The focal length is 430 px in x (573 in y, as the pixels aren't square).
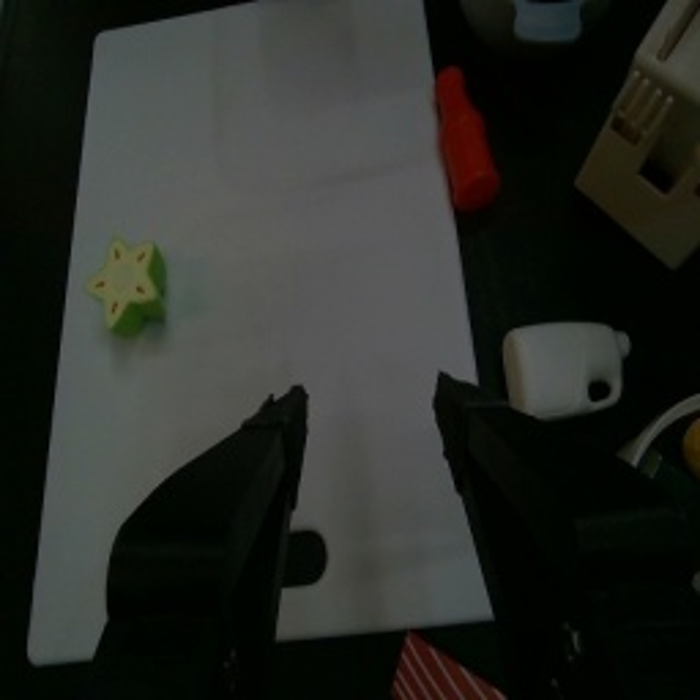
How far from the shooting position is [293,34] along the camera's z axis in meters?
0.331

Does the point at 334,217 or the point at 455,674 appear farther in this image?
the point at 334,217

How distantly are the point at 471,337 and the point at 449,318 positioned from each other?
0.015 meters

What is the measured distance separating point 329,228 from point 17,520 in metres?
0.233

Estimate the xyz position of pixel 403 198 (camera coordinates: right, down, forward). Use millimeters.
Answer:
(34, -74, 284)

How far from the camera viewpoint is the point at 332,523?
0.765 feet

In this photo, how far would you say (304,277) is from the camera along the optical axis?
0.276 meters

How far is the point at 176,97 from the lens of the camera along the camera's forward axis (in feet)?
1.069

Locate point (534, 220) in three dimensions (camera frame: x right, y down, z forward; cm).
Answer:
(11.7, -6.1, 27.4)

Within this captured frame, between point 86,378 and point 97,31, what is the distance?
237 mm

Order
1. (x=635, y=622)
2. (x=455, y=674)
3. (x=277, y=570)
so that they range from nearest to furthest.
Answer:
(x=635, y=622) → (x=277, y=570) → (x=455, y=674)

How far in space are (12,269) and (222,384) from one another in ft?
0.598

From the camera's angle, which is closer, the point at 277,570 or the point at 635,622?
the point at 635,622

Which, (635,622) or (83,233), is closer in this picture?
(635,622)

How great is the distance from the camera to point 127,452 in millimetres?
256

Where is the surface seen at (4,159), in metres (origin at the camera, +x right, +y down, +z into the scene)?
(-0.275, -0.111, 0.336)

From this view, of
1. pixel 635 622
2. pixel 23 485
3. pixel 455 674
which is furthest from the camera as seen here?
pixel 23 485

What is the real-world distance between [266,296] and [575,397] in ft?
0.606

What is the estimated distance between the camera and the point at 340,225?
0.929 feet

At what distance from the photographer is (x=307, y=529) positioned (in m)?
0.233

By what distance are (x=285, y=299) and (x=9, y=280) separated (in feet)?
0.677

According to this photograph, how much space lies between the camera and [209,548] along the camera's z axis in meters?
0.061

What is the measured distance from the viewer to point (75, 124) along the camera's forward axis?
0.336m
